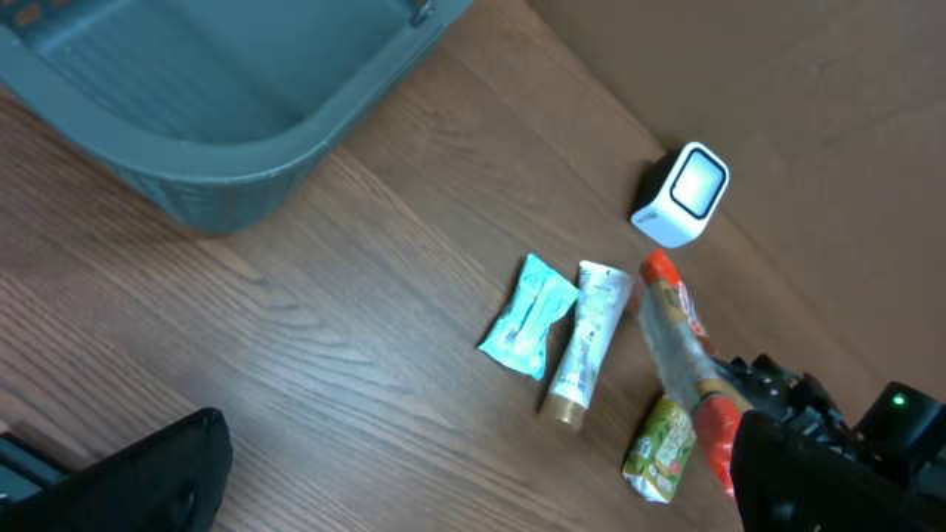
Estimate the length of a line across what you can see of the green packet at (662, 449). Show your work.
True span ≈ 6.4 cm
Endpoints: (637, 439), (686, 459)
Span in pixels = sqrt((686 - 637)^2 + (459 - 439)^2) = 53 px
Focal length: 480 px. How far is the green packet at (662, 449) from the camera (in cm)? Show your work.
Distance from the camera = focal length * true span / span in pixels = 480 * 6.4 / 53 = 58.0 cm
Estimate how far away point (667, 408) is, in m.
0.59
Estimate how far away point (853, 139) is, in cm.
60.4
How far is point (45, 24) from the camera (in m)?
0.42
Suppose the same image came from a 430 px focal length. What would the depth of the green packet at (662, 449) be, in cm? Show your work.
Distance from the camera = focal length * true span / span in pixels = 430 * 6.4 / 53 = 51.9 cm
